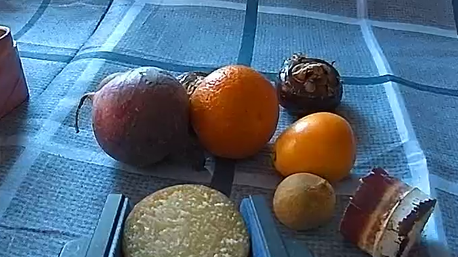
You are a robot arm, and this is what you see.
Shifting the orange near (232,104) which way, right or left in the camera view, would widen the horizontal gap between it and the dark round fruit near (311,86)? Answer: left
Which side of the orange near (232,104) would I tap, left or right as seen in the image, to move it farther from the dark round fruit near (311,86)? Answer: right
